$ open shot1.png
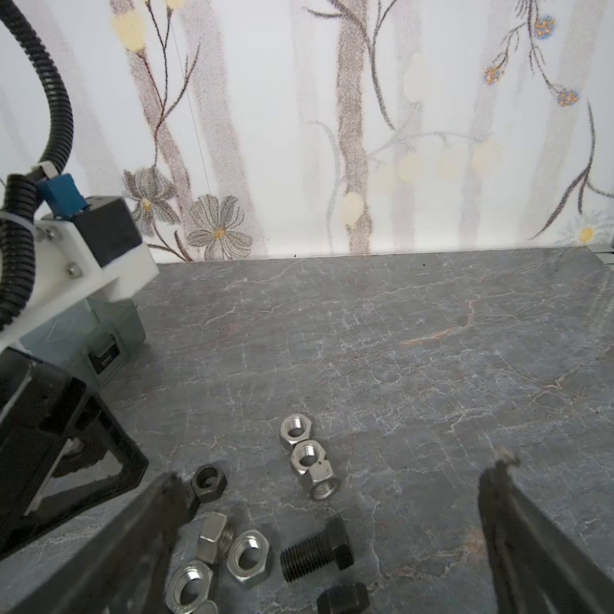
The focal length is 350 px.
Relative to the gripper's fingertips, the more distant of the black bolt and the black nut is the black nut.
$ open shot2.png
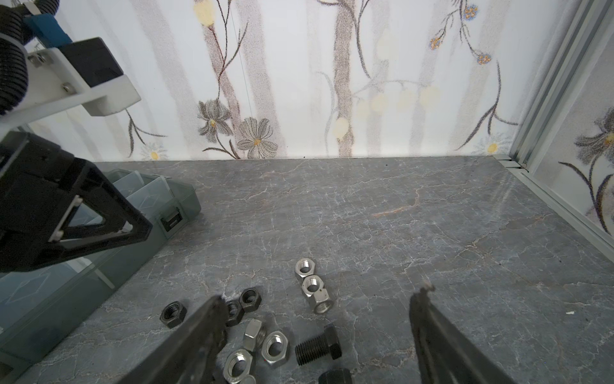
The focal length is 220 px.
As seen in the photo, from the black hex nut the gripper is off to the right.
